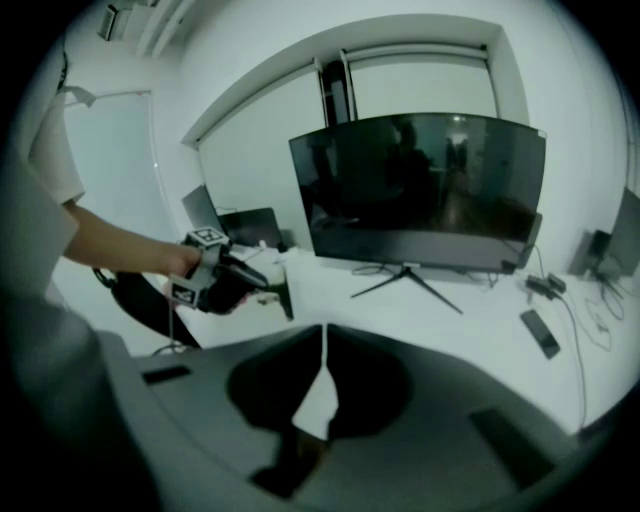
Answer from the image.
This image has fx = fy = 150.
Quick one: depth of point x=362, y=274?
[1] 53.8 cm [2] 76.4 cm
[1]
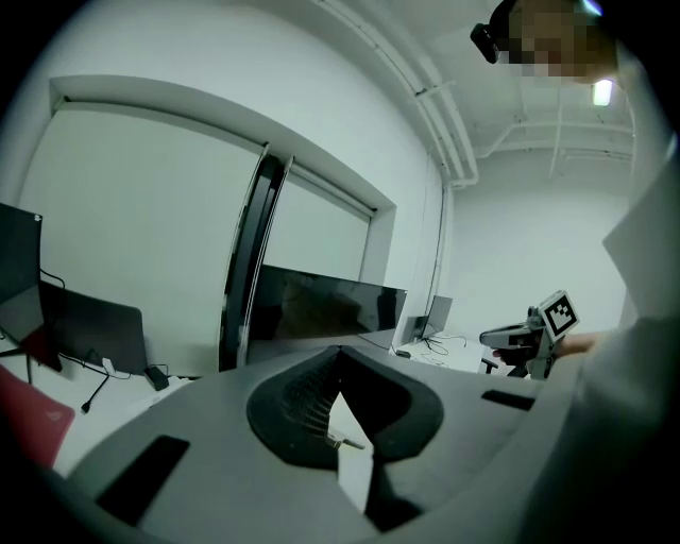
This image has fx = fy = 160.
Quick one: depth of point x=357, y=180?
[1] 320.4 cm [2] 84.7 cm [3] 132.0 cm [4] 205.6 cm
[2]
